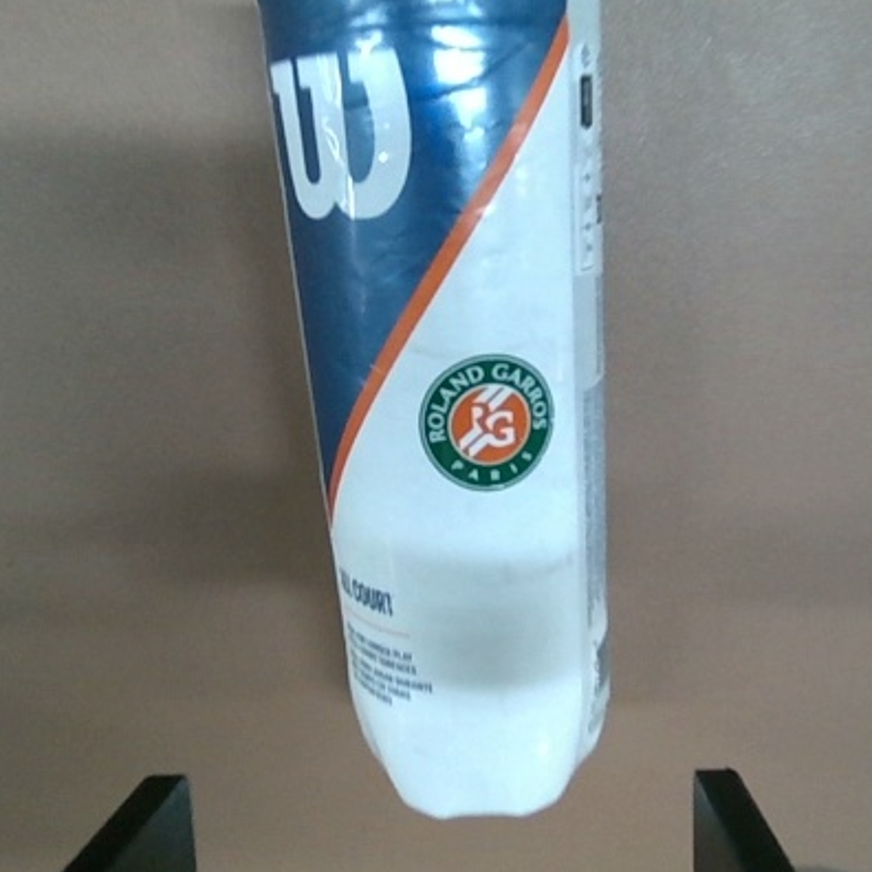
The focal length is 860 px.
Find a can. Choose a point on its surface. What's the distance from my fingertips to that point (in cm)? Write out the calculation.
Where the fingertips would meet: at (444, 787), depth: about 16.4 cm
Can: at (452, 452), depth: about 18.7 cm
Ahead = object depth - fingertip depth = 18.7 - 16.4 = 2.3 cm
Right of the fingertips: about 0.0 cm
Down from the fingertips: about -6.5 cm
Distance = sqrt(ahead^2 + right^2 + down^2) = sqrt(2.3^2 + 0.0^2 + (-6.5)^2) = 6.9 cm
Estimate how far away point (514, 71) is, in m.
0.159
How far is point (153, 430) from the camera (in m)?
0.255
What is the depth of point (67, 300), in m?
0.240
